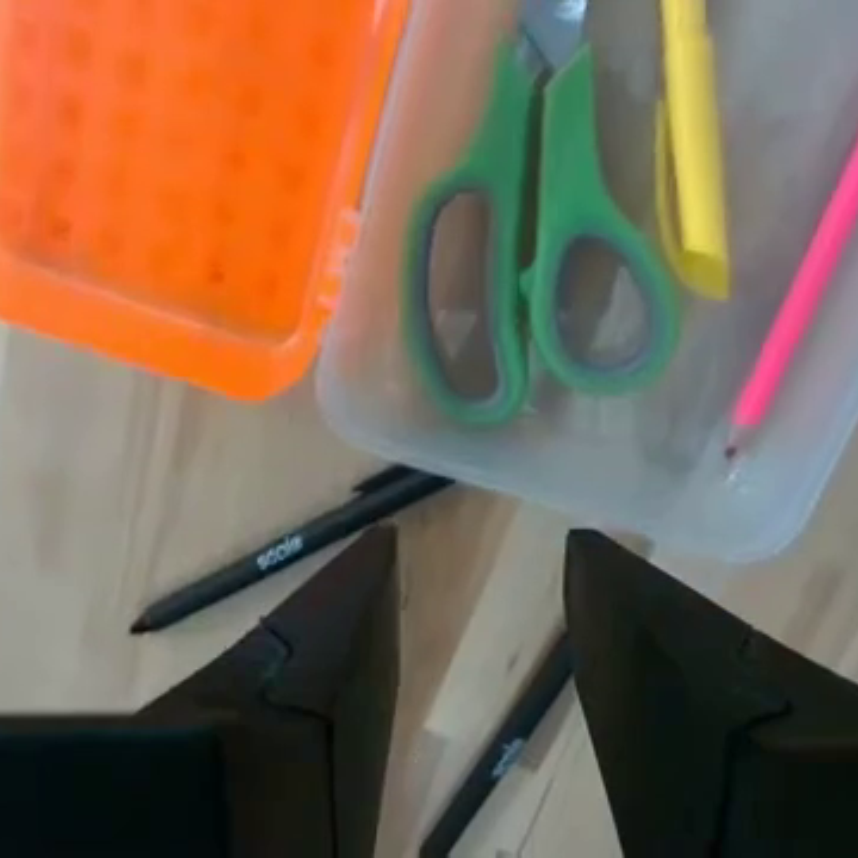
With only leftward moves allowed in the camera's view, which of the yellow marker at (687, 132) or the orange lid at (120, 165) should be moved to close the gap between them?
the yellow marker
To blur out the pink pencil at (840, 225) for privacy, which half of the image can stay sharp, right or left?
left
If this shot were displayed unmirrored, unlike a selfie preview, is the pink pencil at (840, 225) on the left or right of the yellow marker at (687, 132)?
right
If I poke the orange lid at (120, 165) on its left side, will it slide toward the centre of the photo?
yes
